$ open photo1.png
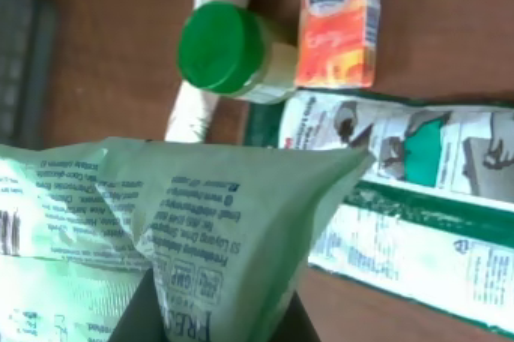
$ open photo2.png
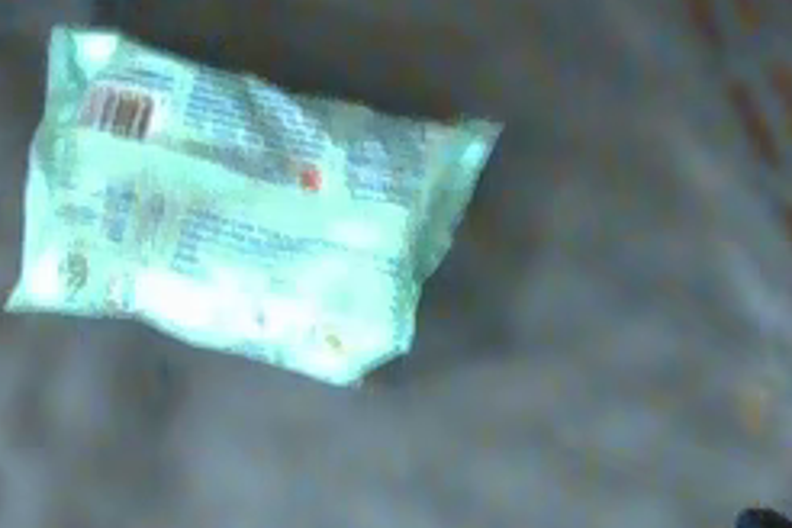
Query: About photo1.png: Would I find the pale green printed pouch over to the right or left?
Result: Left.
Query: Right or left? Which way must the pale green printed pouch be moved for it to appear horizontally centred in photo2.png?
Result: Right.
